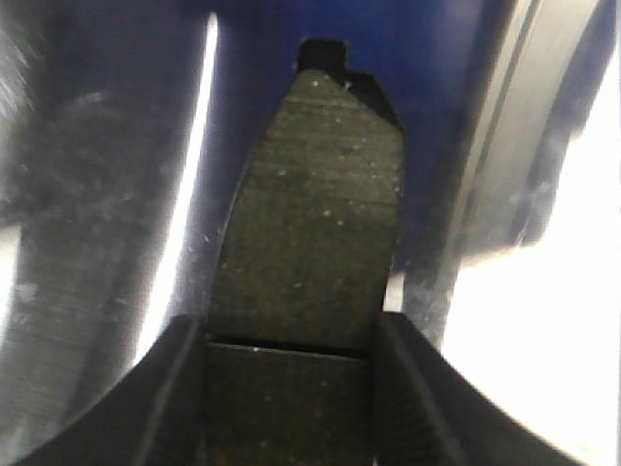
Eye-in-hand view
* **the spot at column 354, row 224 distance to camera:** 12.3 cm
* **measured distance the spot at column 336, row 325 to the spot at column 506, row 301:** 20.3 cm
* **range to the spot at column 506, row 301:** 30.6 cm
